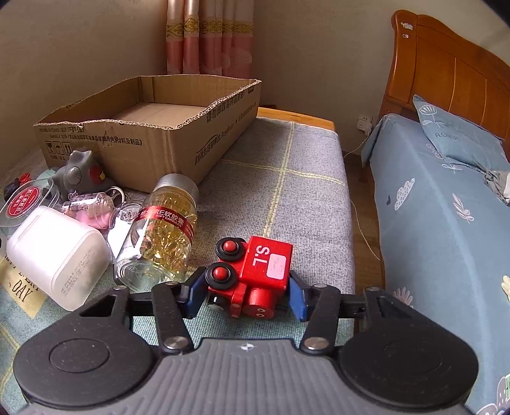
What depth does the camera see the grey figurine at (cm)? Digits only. 18.7
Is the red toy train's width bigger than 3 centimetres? Yes
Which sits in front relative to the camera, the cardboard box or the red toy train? red toy train
